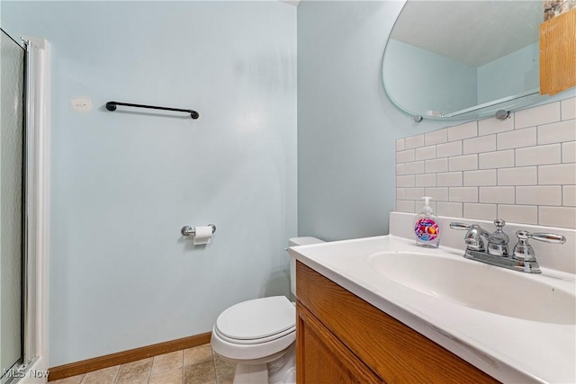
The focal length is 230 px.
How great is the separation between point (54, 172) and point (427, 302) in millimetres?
1730

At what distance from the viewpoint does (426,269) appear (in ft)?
2.25

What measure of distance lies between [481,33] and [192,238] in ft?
5.47

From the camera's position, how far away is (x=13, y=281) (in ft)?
3.62

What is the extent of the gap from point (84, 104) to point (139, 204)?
2.02 ft

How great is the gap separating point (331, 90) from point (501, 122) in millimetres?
912

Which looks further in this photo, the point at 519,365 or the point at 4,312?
the point at 4,312

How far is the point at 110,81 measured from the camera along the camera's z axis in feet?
4.31

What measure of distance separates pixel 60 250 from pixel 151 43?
130cm

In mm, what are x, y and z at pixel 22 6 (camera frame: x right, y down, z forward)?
(-1359, -951, 1170)

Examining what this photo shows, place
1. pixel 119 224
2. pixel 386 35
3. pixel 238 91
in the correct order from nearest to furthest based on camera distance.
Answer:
1. pixel 386 35
2. pixel 119 224
3. pixel 238 91

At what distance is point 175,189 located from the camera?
1442 millimetres

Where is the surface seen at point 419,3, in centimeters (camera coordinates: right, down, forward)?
(51, -73, 89)

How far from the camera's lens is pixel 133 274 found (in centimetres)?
136

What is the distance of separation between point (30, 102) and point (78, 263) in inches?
34.0

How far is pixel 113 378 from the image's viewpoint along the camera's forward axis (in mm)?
1229

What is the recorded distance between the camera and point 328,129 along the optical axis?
1.40 metres

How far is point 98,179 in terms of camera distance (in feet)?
4.24

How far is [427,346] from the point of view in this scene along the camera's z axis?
1.16ft

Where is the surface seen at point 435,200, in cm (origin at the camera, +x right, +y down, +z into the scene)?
(53, 3, 83)

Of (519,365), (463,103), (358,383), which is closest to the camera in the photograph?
(519,365)

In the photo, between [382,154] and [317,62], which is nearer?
[382,154]

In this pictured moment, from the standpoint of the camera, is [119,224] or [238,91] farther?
[238,91]
